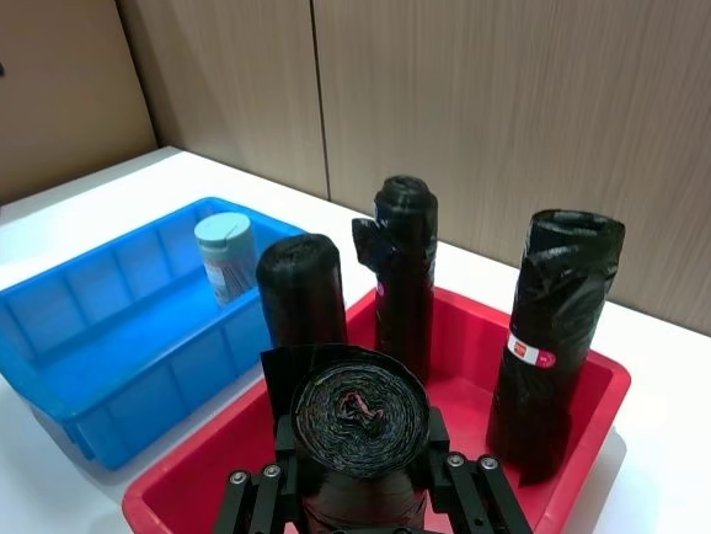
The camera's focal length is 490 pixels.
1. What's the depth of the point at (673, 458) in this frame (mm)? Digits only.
313
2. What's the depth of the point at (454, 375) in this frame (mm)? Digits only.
370
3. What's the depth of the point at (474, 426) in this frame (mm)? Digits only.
335
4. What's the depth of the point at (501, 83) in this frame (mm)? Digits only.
418
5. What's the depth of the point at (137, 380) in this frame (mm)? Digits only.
303
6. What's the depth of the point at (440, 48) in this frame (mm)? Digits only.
438
